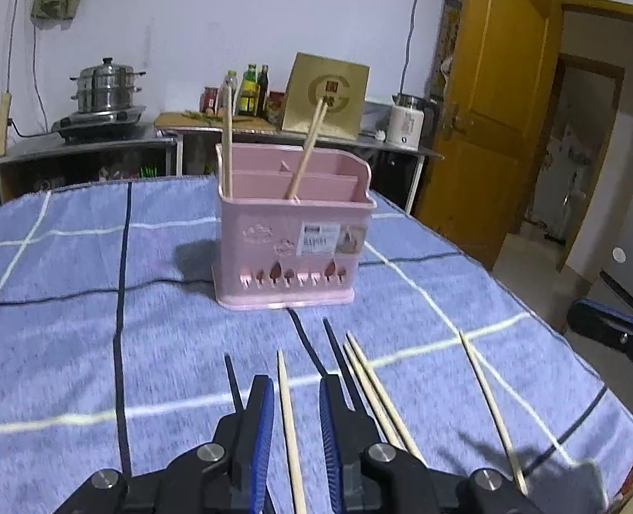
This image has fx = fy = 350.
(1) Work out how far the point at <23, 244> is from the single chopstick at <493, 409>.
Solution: 582 mm
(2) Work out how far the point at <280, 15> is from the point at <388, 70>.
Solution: 636 mm
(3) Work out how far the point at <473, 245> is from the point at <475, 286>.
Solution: 1711 mm
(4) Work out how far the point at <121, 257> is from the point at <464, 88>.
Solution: 1624 mm
